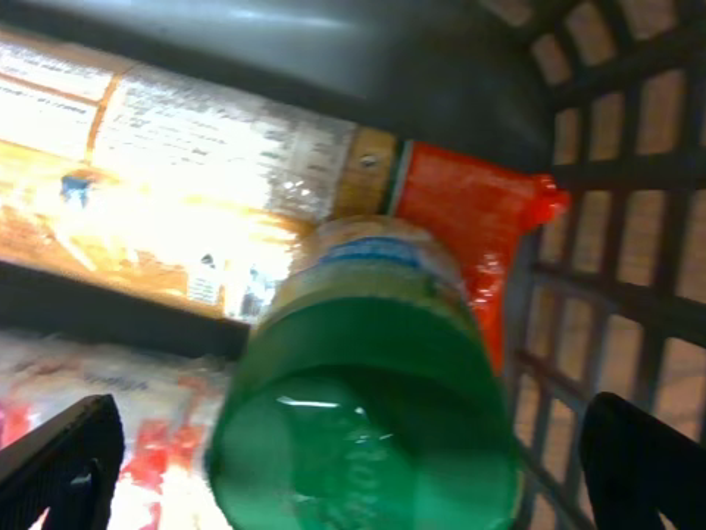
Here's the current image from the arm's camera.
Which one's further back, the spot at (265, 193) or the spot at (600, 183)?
the spot at (265, 193)
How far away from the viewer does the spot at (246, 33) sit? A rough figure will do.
18 cm
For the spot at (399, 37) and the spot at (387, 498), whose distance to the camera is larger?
the spot at (399, 37)
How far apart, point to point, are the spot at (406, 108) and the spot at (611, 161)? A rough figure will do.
8 cm
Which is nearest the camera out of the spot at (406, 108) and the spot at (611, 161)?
the spot at (611, 161)
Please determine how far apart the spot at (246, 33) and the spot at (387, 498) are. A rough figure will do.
17 cm
